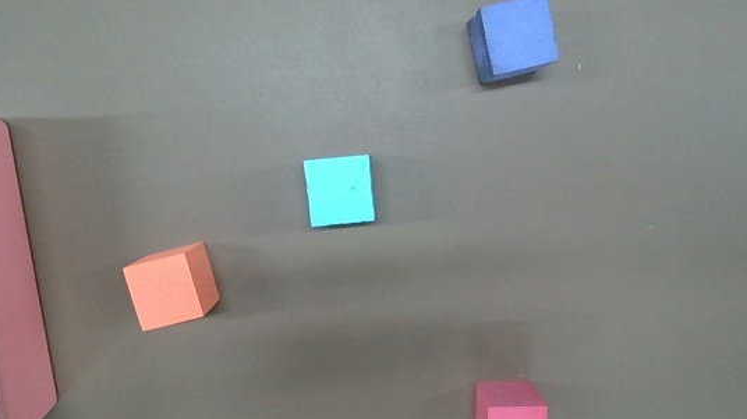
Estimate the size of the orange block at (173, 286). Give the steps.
Actual size ≈ 7.7 cm
Opposite edges: (133, 299), (213, 275)
Size in pixels = √((213 − 133)² + (299 − 275)²) = 84 px
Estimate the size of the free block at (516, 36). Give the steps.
Actual size ≈ 7.3 cm
Opposite edges: (472, 48), (552, 28)
Size in pixels = √((552 − 472)² + (48 − 28)²) = 82 px
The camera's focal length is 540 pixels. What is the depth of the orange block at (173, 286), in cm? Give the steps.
Depth = focal length × actual size ÷ size in pixels = 540 × 7.7 ÷ 84 = 49.5 cm
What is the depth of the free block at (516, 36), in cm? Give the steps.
Depth = focal length × actual size ÷ size in pixels = 540 × 7.3 ÷ 82 = 48.1 cm
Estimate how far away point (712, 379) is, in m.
0.583
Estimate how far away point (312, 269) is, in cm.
55.4
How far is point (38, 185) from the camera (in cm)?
53.4
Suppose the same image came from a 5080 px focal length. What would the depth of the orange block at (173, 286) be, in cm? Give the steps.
Depth = focal length × actual size ÷ size in pixels = 5080 × 7.7 ÷ 84 = 465.7 cm
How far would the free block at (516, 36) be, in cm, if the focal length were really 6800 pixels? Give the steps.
Depth = focal length × actual size ÷ size in pixels = 6800 × 7.3 ÷ 82 = 605.4 cm
